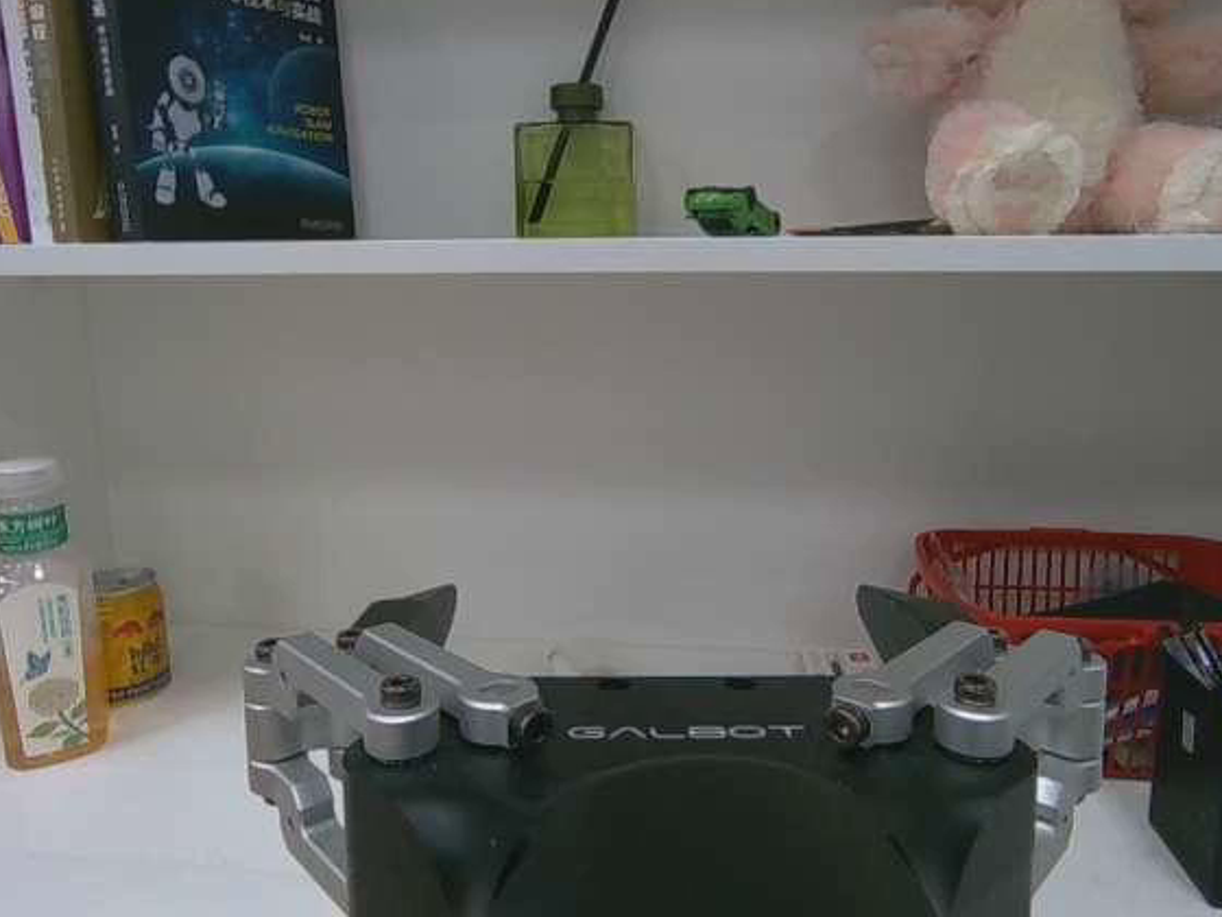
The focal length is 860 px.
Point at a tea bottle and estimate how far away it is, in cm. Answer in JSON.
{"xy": [36, 614], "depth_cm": 55.2}
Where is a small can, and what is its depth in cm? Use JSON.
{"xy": [127, 634], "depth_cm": 64.2}
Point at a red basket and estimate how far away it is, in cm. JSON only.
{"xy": [1092, 577], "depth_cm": 68.2}
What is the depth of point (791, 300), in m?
0.682
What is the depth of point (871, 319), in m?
0.678
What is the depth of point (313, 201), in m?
0.656
